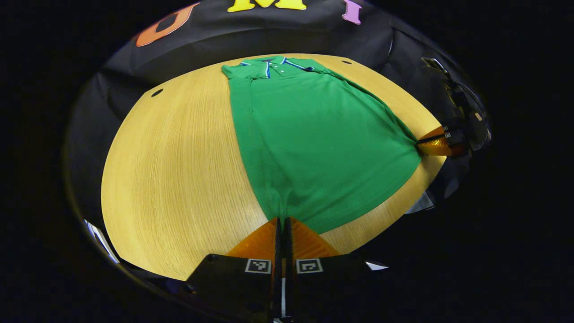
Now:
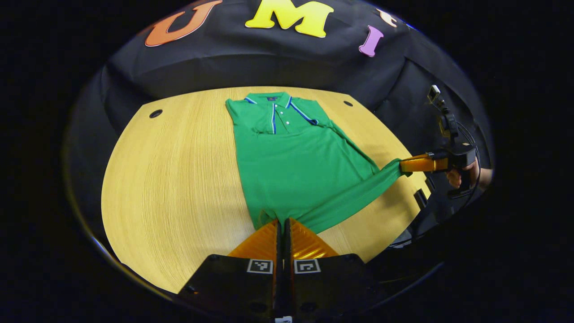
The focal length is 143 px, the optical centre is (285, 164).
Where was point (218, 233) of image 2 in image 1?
[199, 166]
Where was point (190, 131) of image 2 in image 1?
[188, 93]
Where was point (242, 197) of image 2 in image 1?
[232, 125]
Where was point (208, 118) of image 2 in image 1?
[205, 82]
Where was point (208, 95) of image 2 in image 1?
[206, 69]
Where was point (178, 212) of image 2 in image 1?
[165, 153]
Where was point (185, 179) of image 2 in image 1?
[178, 124]
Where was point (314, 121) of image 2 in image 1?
[309, 68]
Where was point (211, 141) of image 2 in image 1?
[207, 94]
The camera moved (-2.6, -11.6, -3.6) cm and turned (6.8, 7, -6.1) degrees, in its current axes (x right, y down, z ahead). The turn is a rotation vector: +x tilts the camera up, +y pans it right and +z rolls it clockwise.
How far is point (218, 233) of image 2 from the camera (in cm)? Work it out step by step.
Same point in image 1: (199, 166)
Lens distortion: too large to triangulate
Depth ≈ 18.3 cm
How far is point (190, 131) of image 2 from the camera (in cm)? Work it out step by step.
Same point in image 1: (188, 93)
Lens distortion: too large to triangulate
Depth ≈ 30.2 cm
